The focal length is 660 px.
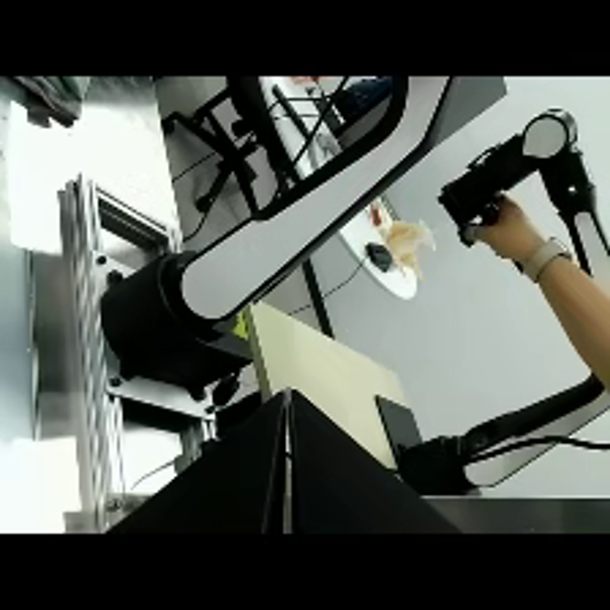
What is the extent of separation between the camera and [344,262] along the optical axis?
3.221 meters

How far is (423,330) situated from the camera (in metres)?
2.915

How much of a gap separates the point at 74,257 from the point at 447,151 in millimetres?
2610

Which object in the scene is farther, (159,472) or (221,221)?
(221,221)

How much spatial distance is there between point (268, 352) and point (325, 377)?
0.158 metres

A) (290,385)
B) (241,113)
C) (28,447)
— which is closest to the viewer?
(28,447)

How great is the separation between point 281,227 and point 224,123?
2618mm

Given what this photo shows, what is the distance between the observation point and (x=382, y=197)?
2.015 metres

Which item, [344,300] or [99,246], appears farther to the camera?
[344,300]

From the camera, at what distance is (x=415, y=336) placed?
2.929 m

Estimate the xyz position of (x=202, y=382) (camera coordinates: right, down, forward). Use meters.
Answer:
(-0.082, 0.068, 0.654)

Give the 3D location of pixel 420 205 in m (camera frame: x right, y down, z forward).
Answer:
(0.617, -0.498, 2.969)

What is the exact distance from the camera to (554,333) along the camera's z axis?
2.628m

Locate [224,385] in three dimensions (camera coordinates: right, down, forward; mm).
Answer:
(-65, 76, 708)

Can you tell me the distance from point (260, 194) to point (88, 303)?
2499 mm

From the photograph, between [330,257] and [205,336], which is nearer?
[205,336]

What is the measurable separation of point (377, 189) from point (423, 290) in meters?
2.514

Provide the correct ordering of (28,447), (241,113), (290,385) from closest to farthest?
(28,447)
(290,385)
(241,113)

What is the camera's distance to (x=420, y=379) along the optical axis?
2.880 m

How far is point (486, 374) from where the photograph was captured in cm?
274.2

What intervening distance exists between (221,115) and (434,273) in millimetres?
1207

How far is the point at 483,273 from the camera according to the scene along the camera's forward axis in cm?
282.1

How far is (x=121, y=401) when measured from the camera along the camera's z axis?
599 mm
